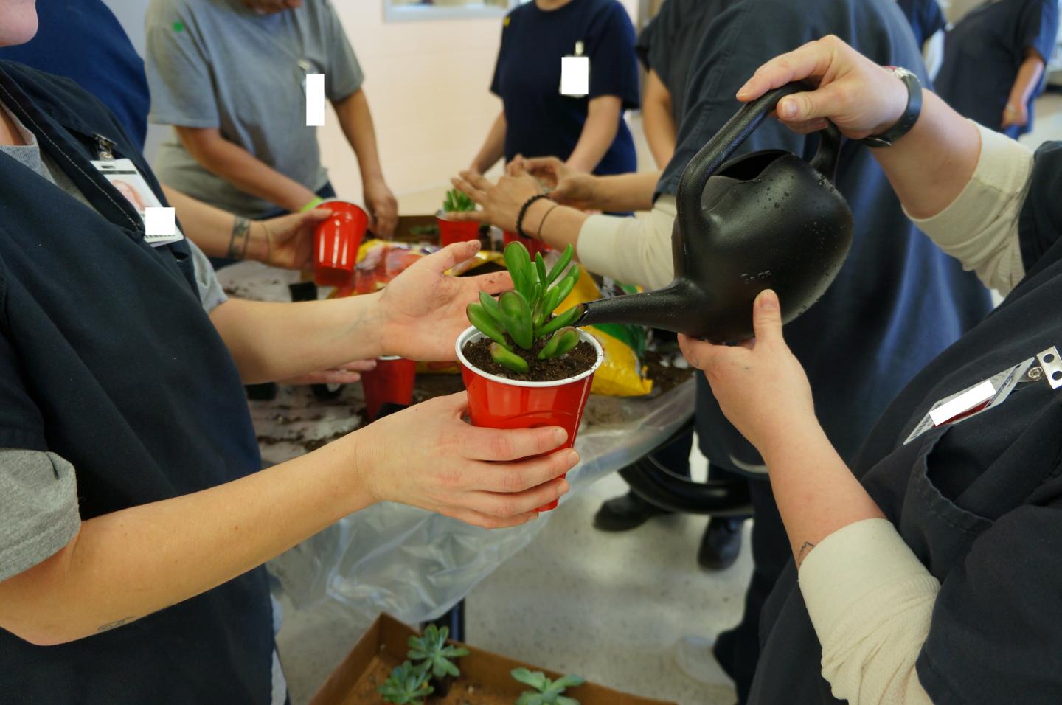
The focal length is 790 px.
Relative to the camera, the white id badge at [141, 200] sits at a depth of 67 cm.
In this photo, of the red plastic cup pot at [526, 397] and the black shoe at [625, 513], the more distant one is the black shoe.
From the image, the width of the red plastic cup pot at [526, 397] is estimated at 8 cm.
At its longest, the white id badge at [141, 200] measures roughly 9 cm.
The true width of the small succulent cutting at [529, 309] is 7 cm.
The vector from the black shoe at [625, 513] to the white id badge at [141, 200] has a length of 113 cm.
